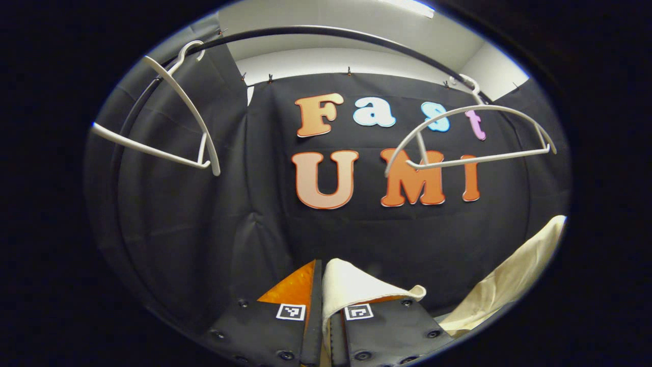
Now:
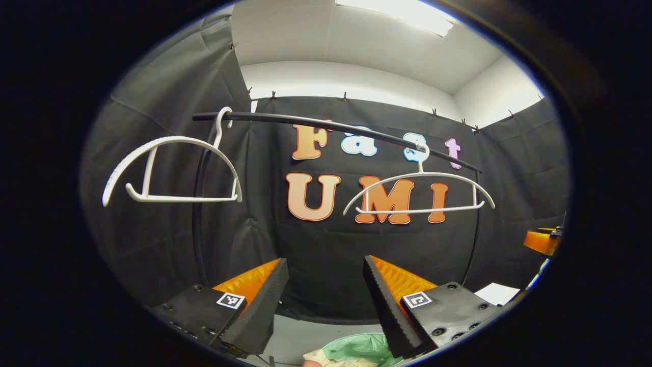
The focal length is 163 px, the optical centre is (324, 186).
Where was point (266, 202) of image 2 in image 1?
[271, 191]
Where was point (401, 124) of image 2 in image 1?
[416, 94]
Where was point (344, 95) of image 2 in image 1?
[348, 69]
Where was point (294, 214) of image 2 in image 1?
[305, 203]
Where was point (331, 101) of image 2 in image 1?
[335, 76]
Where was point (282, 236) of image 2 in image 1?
[294, 232]
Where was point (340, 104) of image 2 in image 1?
[345, 79]
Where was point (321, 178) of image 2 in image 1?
[334, 155]
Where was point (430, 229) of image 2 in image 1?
[465, 209]
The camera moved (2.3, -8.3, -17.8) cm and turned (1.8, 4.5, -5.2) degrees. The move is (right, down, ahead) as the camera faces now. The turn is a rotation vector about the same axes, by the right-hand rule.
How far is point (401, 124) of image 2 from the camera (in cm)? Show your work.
In image 1: (416, 94)
Lens distortion: too large to triangulate
Depth by eye: about 103.2 cm
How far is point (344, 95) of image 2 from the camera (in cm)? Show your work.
In image 1: (348, 69)
Lens distortion: too large to triangulate
Depth by eye: about 110.7 cm
